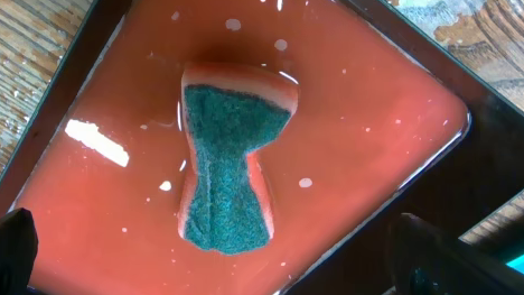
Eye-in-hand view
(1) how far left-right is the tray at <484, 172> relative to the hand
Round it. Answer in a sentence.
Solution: Relative to the jaws, the side-to-side position of the tray at <484, 172> is 0.13 m right.
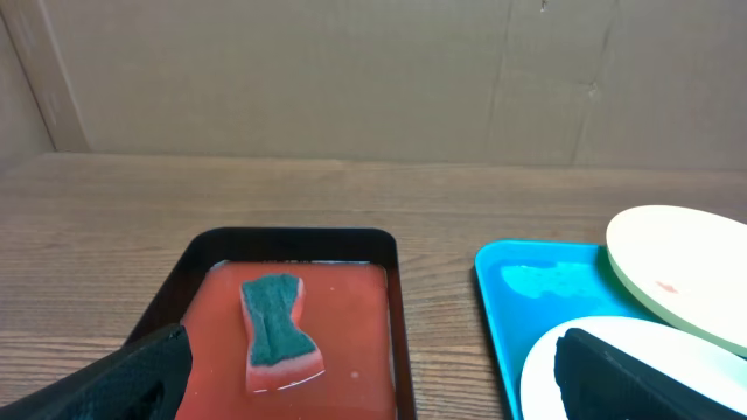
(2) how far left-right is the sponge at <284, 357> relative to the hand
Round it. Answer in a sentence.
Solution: Relative to the jaws, the side-to-side position of the sponge at <284, 357> is 0.06 m left.
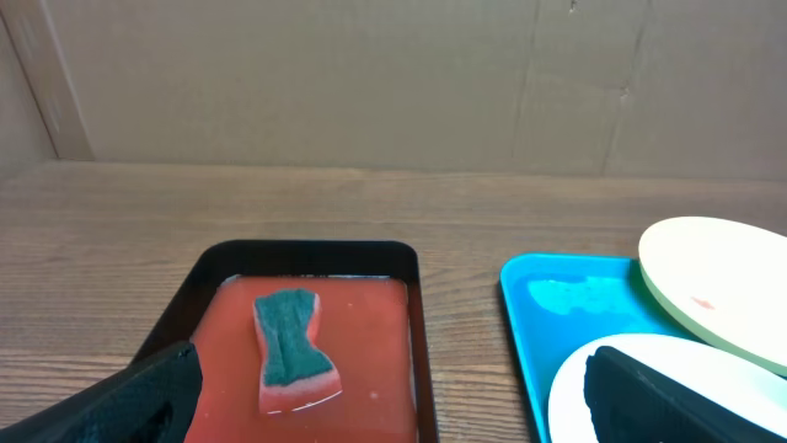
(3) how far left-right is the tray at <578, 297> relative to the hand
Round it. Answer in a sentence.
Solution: Relative to the jaws, the side-to-side position of the tray at <578, 297> is 0.17 m right.
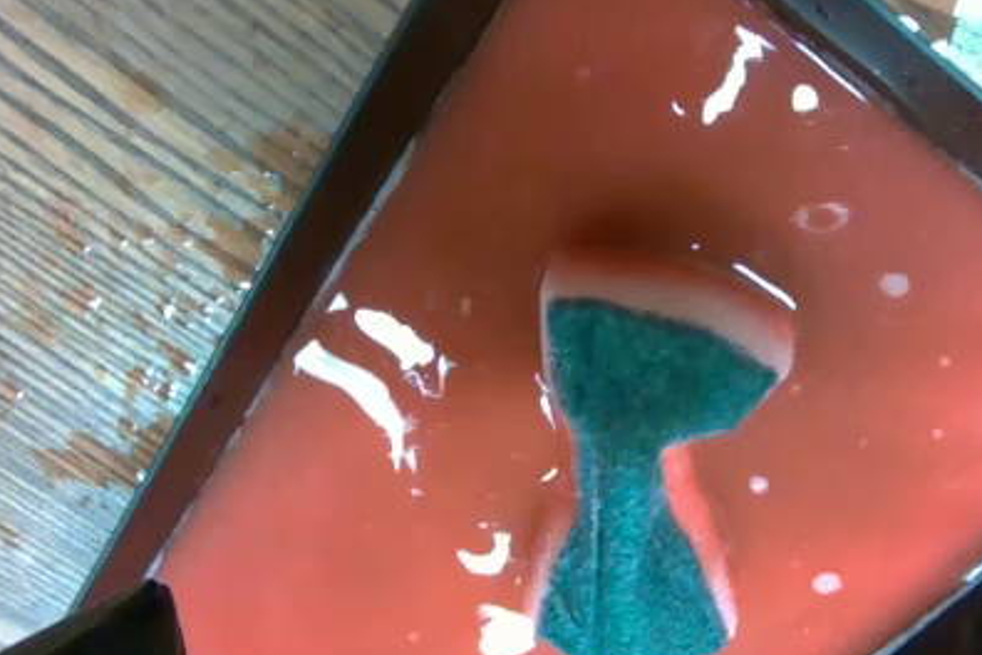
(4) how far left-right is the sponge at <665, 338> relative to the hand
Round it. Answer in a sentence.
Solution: Relative to the jaws, the side-to-side position of the sponge at <665, 338> is 0.02 m right.
